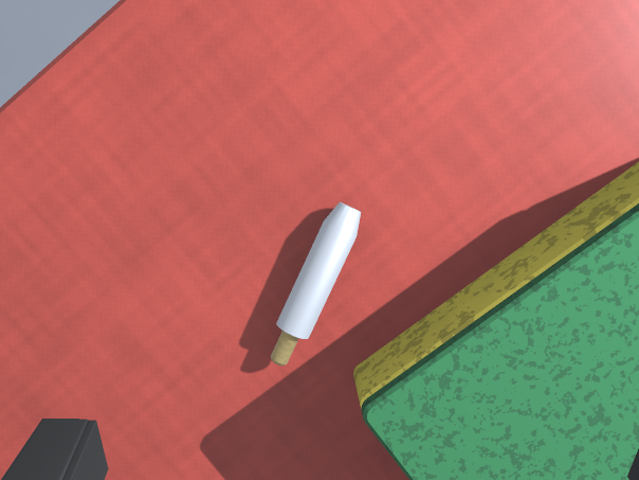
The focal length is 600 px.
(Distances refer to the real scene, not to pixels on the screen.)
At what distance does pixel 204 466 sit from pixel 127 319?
54 millimetres

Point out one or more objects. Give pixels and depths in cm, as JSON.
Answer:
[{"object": "sponge", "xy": [551, 369], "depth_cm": 15.4}, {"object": "plug", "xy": [315, 280], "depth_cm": 17.4}]

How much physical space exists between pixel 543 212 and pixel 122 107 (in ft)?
0.425

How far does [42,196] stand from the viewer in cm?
18.0

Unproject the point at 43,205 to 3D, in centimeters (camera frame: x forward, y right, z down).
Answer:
(18.0, -8.3, -1.0)

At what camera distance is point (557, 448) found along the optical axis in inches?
6.19

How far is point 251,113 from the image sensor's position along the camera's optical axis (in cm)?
17.8

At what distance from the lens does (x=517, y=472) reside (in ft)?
0.518

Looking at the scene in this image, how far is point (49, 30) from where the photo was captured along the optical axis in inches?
38.52

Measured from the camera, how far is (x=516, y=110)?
0.589ft

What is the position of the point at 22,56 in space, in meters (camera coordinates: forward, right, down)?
(0.983, -0.483, -0.298)

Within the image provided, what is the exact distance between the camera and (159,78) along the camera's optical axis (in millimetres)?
176

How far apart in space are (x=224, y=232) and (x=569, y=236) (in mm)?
98

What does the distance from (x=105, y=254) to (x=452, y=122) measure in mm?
112

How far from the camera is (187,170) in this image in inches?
7.07
